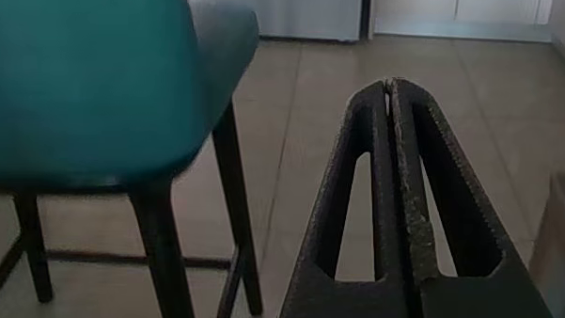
The vector from the surface at [189, 222] to the surface at [206, 209] has a length of 0.06 metres.
The camera's distance to the surface at [189, 222] comes out to 1.41 metres.
From the viewpoint of this photo, the surface at [29, 43] is 0.48 metres away.
Seen from the camera, the surface at [294, 21] lies further off than the surface at [175, 103] by about 1.71 metres.
The surface at [264, 48] is at a depth of 2.26 metres.
The camera's distance to the surface at [457, 44] comes out to 2.30 metres.
